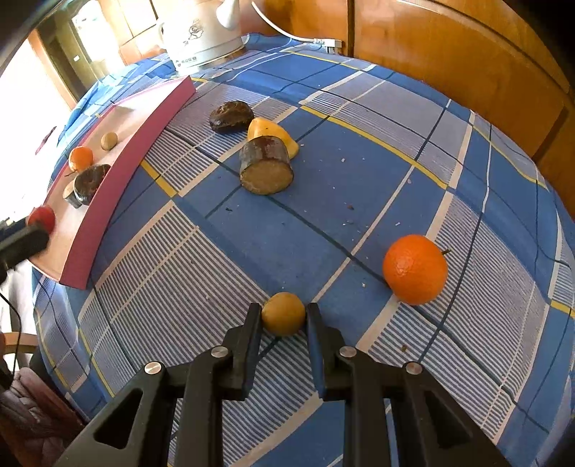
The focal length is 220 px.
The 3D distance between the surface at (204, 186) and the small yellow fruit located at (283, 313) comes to twelve centimetres.
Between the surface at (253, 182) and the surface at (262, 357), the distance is eleven centimetres.
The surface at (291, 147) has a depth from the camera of sixteen centimetres.
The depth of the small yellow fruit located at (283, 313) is eleven centimetres.
